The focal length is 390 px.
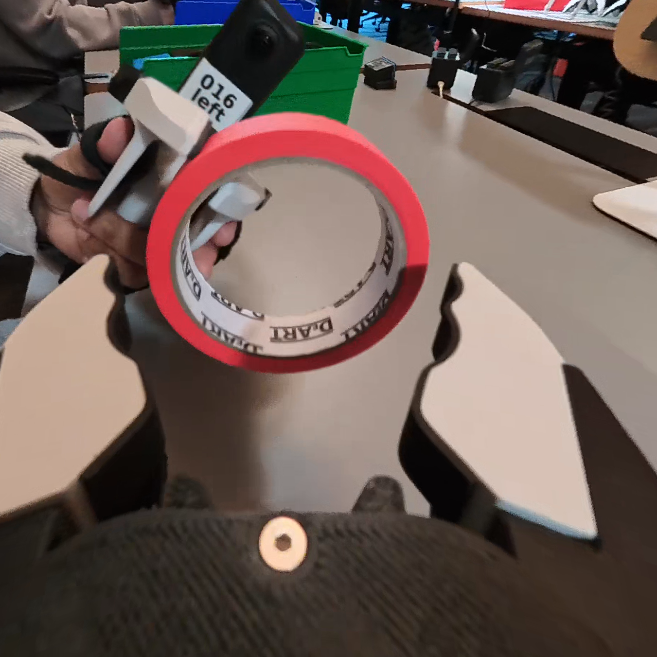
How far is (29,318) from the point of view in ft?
0.282

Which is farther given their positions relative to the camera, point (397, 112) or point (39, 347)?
point (397, 112)

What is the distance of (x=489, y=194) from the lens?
420 mm

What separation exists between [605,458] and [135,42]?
66.6 centimetres

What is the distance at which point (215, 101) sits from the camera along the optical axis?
22.1 centimetres

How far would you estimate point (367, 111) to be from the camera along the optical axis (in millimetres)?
579

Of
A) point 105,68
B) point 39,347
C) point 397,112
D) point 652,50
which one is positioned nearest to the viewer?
point 39,347

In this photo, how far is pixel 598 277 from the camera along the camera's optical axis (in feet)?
1.100

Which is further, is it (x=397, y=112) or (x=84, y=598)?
(x=397, y=112)

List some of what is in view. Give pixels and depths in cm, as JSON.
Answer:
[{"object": "grey table", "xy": [526, 261], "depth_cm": 34.2}, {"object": "green bin", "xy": [313, 79], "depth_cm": 45.4}, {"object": "roll", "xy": [288, 134], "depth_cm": 10.5}]

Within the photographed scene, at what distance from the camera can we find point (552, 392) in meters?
0.086

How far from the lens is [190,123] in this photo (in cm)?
11.2

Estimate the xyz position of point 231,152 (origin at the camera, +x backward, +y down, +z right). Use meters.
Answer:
(-0.106, -0.052, -0.029)

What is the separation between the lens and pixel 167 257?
0.400 feet

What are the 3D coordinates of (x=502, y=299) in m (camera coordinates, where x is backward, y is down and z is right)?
(-0.110, -0.009, 0.045)

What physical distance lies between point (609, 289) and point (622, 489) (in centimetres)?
31.0

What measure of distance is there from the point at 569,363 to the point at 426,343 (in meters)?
0.088

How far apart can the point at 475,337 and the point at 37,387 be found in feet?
0.308
